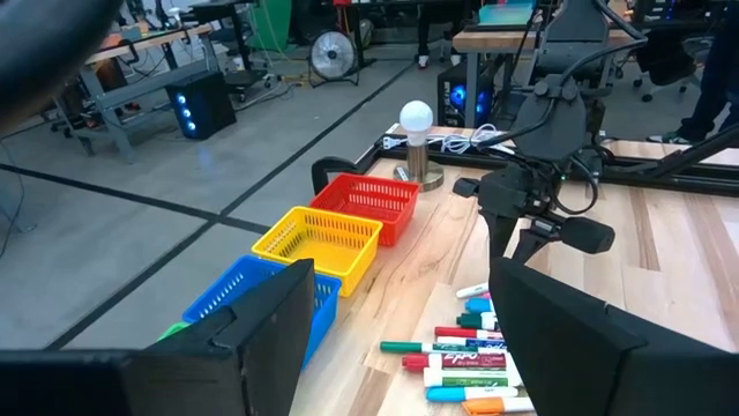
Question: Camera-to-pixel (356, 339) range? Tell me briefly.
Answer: 0.44 m.

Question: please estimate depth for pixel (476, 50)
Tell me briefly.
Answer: Somewhere near 1.81 m.

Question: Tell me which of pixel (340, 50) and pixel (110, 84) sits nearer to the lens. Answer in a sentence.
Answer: Pixel (110, 84) is closest.

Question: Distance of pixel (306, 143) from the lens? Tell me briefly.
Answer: About 3.06 m.

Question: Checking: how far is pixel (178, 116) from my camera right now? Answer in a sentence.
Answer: It's about 3.29 m away.

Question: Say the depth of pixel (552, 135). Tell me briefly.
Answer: 0.34 m from the camera.

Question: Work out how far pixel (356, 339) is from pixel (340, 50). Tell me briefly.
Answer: Looks like 4.14 m.

